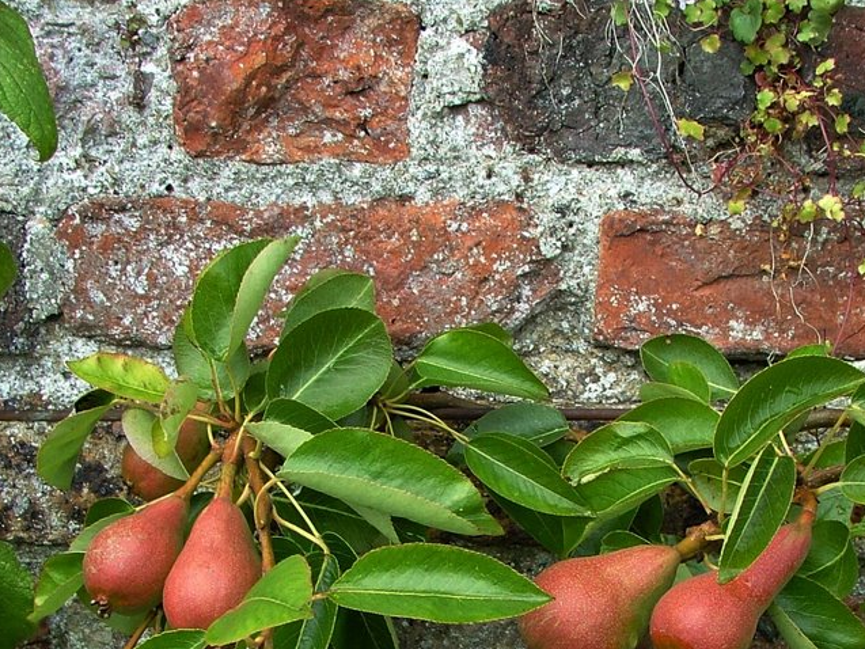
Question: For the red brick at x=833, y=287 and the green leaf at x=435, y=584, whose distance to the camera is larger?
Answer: The red brick

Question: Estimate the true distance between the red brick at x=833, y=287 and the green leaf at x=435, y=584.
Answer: Approximately 28.0 cm

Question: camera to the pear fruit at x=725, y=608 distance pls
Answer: Approximately 68.5 cm

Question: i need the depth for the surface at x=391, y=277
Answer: Approximately 81.7 cm

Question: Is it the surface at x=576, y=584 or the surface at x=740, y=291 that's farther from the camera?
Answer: The surface at x=740, y=291

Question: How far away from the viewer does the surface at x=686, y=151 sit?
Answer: Approximately 81.0 cm

